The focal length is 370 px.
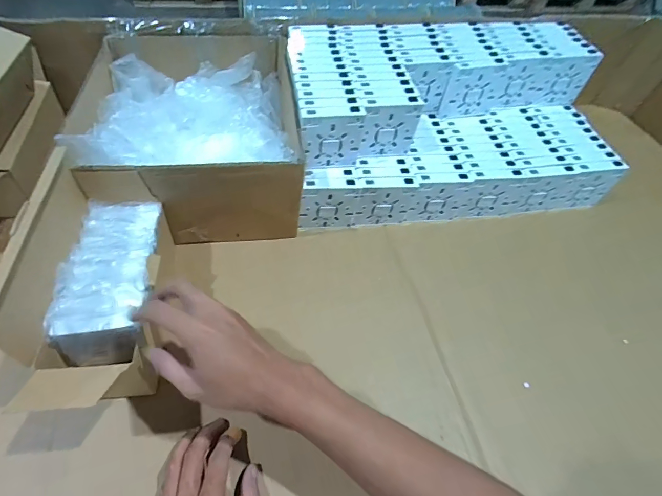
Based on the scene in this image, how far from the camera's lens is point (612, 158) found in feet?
2.128

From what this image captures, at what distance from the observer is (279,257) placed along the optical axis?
54.8cm

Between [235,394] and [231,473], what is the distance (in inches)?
5.57

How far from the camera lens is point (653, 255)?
94.2 cm

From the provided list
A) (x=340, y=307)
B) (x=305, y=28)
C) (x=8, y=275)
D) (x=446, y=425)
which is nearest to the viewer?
(x=8, y=275)

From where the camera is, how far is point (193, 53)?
0.621m

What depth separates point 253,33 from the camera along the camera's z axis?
24.65 inches

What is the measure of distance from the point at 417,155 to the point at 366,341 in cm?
30.5

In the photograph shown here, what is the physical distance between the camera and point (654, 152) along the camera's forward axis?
0.862 m

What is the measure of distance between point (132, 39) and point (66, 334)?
493 millimetres

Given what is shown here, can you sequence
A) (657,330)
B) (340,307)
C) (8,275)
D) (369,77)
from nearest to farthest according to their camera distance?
(8,275)
(340,307)
(369,77)
(657,330)

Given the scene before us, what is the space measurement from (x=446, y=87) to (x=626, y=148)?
53.7cm

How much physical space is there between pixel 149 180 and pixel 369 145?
1.034 feet

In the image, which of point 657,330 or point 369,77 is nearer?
point 369,77

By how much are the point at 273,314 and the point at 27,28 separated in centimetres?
59.7

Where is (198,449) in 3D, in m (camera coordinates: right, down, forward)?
(-0.131, 0.199, 0.353)

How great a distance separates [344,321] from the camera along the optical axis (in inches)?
19.30

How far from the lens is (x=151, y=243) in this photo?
1.382ft

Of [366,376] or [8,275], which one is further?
[366,376]

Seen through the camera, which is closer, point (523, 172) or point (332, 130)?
point (332, 130)

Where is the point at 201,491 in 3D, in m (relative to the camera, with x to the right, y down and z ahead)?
(-0.115, 0.216, 0.318)

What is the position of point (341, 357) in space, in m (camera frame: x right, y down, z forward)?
(0.011, 0.135, 0.465)

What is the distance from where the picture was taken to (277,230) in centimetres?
56.0
